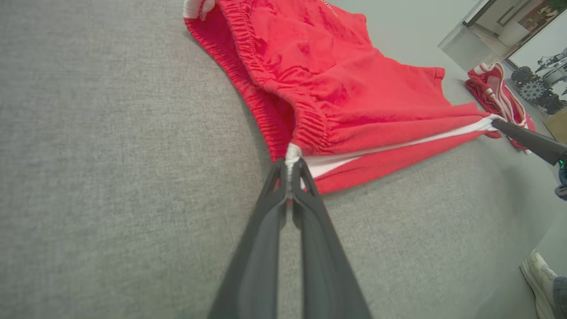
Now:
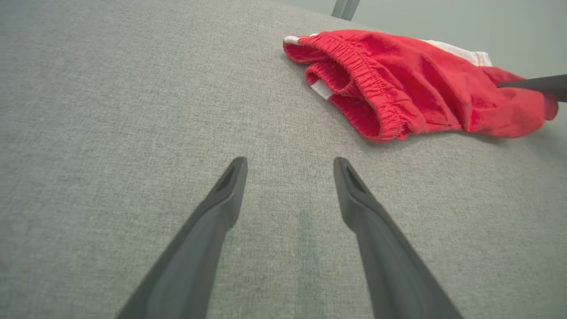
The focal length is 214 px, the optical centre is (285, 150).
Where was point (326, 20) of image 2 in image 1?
out of view
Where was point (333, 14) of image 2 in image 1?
out of view
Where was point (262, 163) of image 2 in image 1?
[97, 215]
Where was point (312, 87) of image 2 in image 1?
moved
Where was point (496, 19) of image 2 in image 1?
out of view
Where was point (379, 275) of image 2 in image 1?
on the gripper
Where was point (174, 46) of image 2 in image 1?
out of view
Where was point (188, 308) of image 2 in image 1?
on the gripper
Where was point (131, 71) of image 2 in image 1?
out of view
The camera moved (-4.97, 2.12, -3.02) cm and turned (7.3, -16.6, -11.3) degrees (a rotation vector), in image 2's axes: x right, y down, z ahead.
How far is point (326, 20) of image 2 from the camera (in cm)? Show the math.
In image 1: out of view, so can't triangulate
Depth ~ 31.8 cm
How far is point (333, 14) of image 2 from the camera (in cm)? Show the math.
In image 1: out of view, so can't triangulate
Depth ~ 63.1 cm
